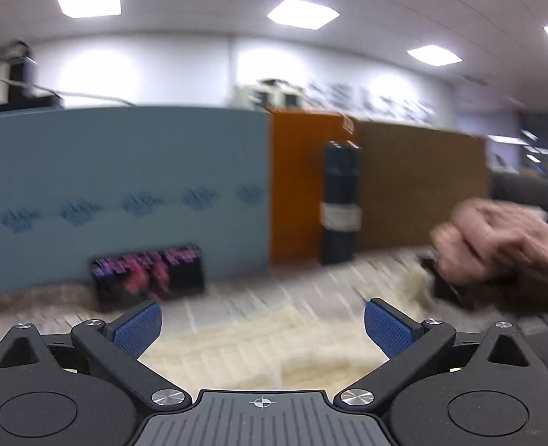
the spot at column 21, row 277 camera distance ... 328 mm
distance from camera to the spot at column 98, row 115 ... 366 mm
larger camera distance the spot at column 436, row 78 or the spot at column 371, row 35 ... The spot at column 436, row 78
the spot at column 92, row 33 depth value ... 2977 mm
